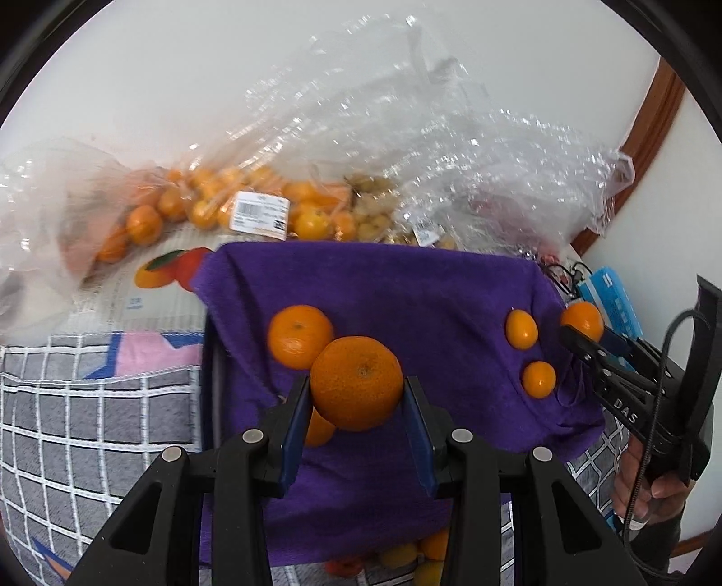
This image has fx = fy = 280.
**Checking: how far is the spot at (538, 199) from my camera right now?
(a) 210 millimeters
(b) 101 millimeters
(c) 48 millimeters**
(a) 210 millimeters

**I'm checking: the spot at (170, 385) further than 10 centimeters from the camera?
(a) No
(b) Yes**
(b) Yes

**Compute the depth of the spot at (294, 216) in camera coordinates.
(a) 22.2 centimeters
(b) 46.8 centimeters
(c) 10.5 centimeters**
(a) 22.2 centimeters

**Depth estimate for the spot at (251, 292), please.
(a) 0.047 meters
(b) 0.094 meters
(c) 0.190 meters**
(c) 0.190 meters

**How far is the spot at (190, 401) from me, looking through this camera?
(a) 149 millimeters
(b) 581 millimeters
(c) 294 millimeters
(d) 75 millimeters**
(a) 149 millimeters

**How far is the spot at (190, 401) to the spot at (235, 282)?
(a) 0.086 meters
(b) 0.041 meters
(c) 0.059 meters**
(a) 0.086 meters

